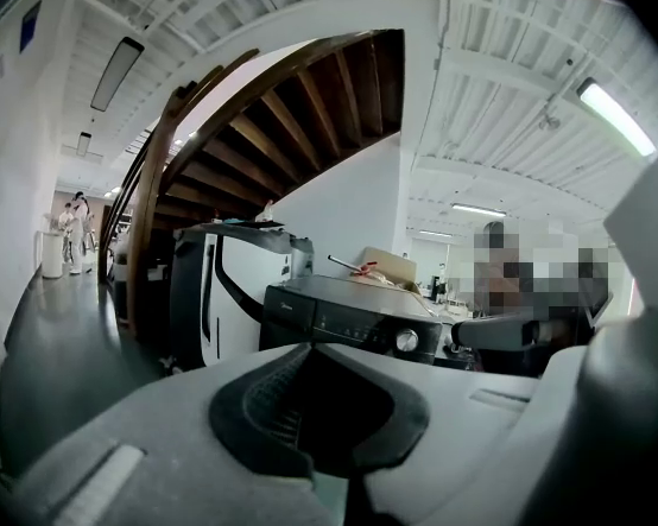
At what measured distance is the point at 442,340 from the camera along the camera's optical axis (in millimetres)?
1093

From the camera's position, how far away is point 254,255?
2.782 ft

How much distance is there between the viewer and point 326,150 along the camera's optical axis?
1.807 meters

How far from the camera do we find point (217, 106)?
3.267 feet

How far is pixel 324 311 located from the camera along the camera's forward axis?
566 mm

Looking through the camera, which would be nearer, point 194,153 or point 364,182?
point 194,153

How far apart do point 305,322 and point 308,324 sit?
1.1cm

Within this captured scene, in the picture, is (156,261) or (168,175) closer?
(168,175)

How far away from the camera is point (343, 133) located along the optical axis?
1.676m

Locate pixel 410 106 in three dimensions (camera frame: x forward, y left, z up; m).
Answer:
(1.253, -0.778, 1.414)

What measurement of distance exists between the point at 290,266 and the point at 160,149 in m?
1.542

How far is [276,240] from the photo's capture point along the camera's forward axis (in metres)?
0.942

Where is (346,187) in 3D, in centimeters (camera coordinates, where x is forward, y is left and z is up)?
(205.4, -21.7, 91.1)

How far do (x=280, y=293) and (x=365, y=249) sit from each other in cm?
157.0

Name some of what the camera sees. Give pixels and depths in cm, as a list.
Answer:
- wooden staircase (251, 112): 101.2 cm
- machine (340, 309): 55.3 cm
- silver knob (409, 340): 49.0 cm

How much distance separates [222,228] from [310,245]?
102.8 cm

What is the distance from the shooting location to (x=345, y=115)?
1.386 m

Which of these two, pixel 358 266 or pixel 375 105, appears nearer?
pixel 375 105
